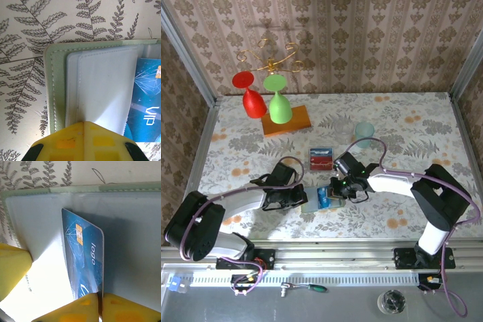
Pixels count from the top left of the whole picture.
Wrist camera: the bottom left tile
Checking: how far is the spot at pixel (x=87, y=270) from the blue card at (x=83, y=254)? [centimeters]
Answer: They're about 1 cm apart.
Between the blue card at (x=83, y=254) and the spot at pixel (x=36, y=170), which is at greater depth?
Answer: The spot at pixel (x=36, y=170), it's more distant.
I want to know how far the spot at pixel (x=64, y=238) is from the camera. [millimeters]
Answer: About 126 mm from the camera.
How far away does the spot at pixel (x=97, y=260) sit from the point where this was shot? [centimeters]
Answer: About 9 cm from the camera.
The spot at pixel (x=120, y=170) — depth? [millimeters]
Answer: About 87 mm.
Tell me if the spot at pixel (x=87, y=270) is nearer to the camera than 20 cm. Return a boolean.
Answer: True
